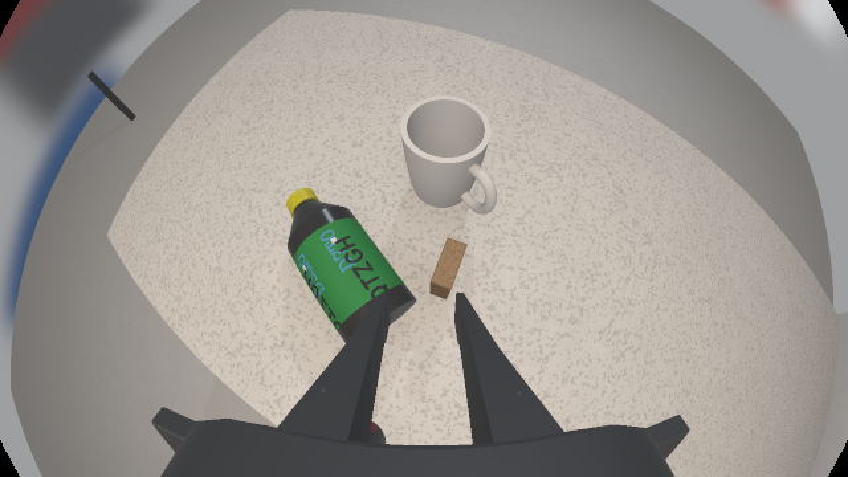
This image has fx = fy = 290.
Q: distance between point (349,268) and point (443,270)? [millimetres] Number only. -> 67
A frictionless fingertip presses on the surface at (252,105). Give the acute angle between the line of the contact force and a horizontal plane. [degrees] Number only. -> 90
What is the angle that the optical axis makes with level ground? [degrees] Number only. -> 71
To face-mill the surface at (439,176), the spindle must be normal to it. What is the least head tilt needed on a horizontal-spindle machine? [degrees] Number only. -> 1
